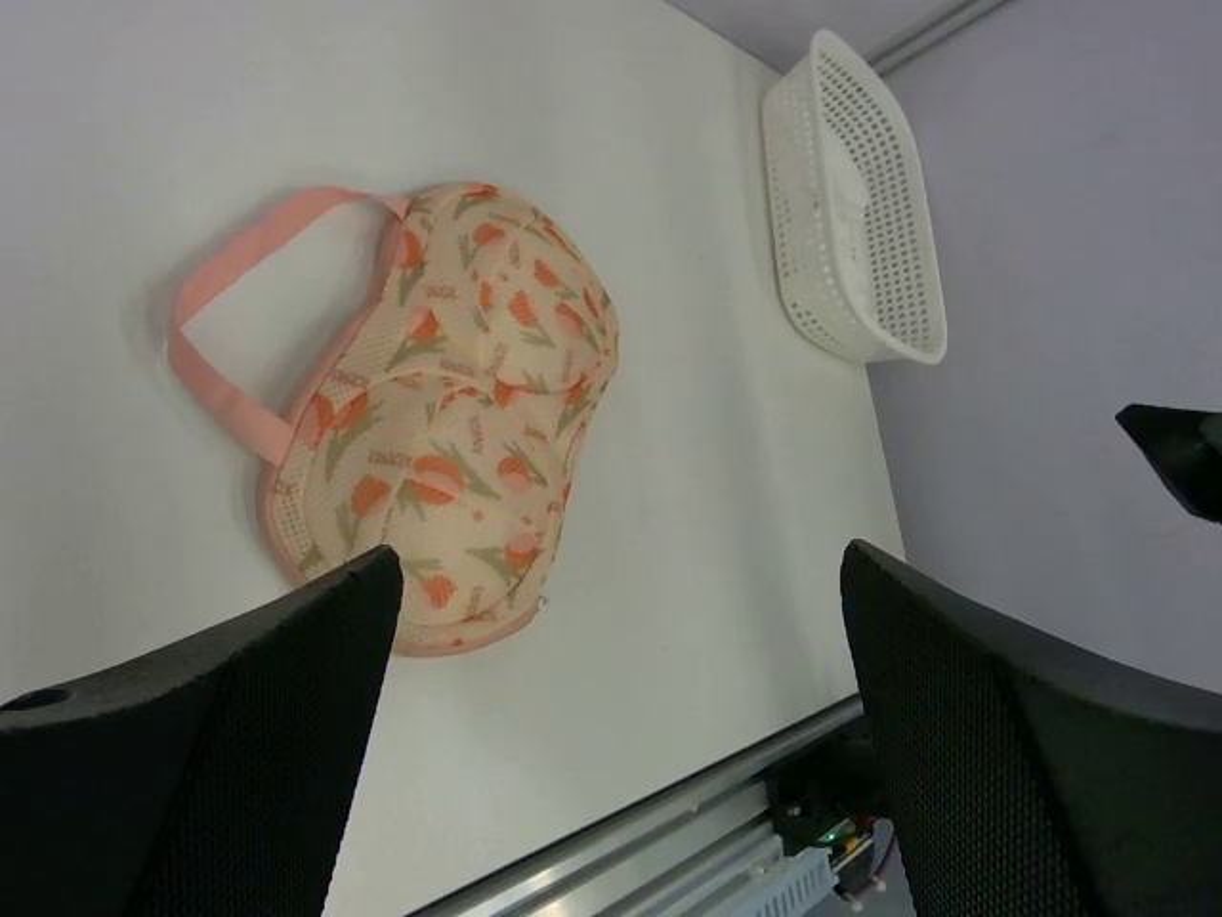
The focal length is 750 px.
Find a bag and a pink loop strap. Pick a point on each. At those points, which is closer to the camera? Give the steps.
Bag: at (430, 440), depth ≈ 39.8 cm
Pink loop strap: at (260, 428), depth ≈ 35.9 cm
Depths: 35.9 < 39.8
Closer to the camera: pink loop strap
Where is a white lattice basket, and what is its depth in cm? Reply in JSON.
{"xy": [863, 247], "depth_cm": 87.4}
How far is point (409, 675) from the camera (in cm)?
41.0
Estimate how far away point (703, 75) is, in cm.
75.7
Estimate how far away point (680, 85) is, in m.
0.724
